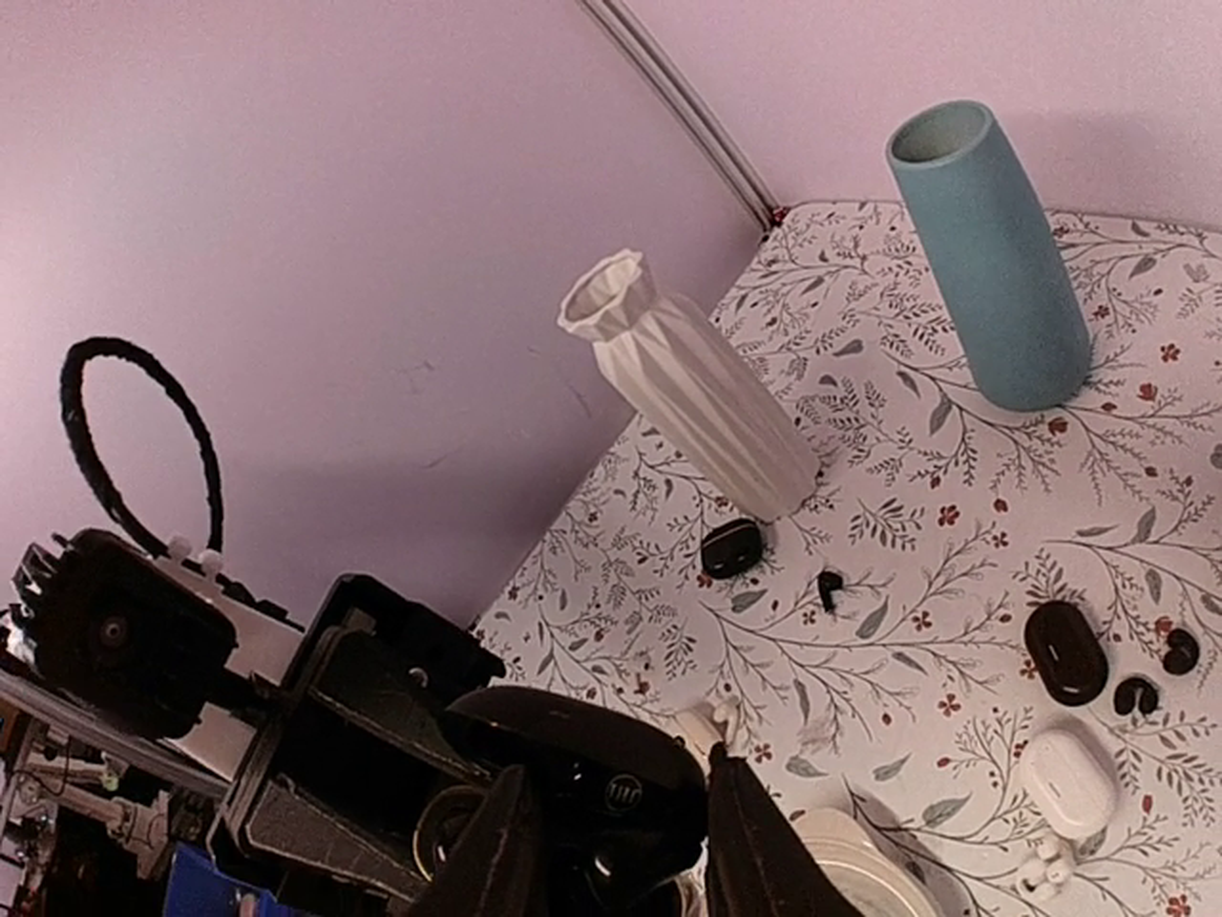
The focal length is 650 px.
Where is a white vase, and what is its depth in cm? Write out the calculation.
Position in the image: (659, 352)
Edge pixels: (655, 425), (734, 352)
Size in the image = √((734 - 655)² + (425 - 352)²) = 108 px
True size ≈ 7.3 cm
Distance from the camera = focal length × true size / size in the image = 650 × 7.3 / 108 = 43.9 cm
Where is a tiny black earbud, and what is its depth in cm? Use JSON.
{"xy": [1135, 692], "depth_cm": 26.2}
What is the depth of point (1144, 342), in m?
0.36
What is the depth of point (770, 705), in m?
0.43
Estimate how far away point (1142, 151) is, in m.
0.36
